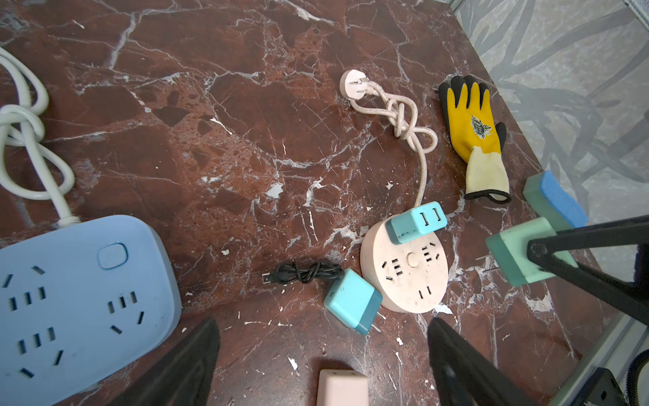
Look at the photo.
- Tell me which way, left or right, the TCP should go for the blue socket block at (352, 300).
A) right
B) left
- A)
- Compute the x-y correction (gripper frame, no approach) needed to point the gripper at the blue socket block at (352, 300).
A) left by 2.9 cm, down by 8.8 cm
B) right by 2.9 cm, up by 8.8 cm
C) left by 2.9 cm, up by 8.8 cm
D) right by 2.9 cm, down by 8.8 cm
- D)
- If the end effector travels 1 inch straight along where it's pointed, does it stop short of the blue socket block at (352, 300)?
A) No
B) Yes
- B)
